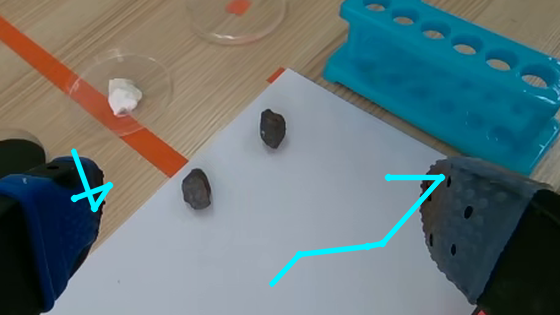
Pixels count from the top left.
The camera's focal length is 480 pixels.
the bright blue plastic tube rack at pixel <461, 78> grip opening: 0.08 metres
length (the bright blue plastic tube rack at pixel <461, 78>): 0.17 metres
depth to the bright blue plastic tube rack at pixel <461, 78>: 0.32 metres
